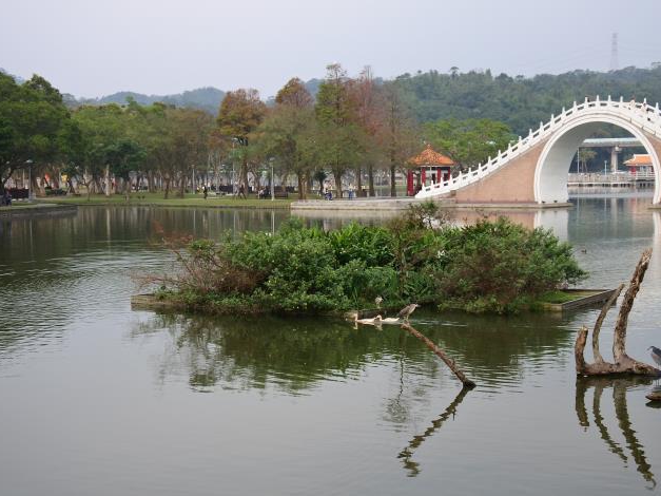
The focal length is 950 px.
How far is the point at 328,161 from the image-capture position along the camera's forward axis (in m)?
59.2

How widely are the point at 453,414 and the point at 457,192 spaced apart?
49511 millimetres

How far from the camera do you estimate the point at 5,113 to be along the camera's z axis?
188ft

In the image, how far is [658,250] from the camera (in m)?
29.1

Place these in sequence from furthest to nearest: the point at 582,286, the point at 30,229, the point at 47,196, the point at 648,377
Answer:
the point at 47,196 > the point at 30,229 > the point at 582,286 > the point at 648,377

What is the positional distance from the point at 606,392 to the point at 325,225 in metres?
31.2

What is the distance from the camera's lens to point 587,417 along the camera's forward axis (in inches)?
442

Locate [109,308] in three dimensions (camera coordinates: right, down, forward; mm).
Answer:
(-4400, 1205, 18854)

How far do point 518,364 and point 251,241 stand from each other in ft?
19.5

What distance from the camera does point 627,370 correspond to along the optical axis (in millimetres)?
12765

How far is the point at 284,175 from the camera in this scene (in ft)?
252

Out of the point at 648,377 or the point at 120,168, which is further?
the point at 120,168

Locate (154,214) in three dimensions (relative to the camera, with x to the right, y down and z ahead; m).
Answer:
(-10.17, -1.92, 54.77)

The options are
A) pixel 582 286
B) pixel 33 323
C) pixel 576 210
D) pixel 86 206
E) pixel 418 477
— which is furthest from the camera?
pixel 86 206

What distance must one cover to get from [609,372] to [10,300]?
12876 mm

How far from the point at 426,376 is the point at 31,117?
49722 millimetres

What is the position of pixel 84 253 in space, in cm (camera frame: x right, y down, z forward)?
(-780, 18, 3014)

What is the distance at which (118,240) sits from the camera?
117ft

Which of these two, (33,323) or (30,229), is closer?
(33,323)

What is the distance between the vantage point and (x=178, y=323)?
17037 millimetres

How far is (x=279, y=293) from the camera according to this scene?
17.0m

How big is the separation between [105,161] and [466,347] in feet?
195
